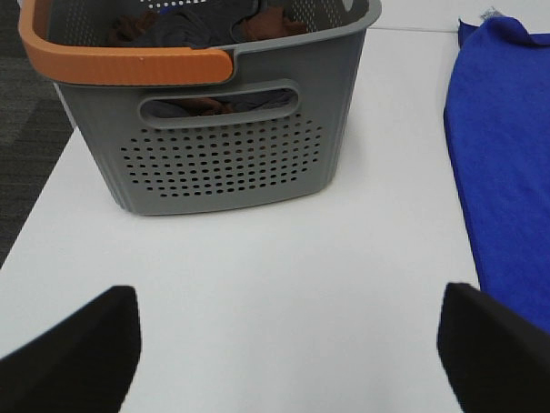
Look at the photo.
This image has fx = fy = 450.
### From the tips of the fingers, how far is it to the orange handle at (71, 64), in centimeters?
25.1 centimeters.

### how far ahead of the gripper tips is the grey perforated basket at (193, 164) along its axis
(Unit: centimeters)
27.3 centimeters.

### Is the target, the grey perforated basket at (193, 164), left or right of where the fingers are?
Left.

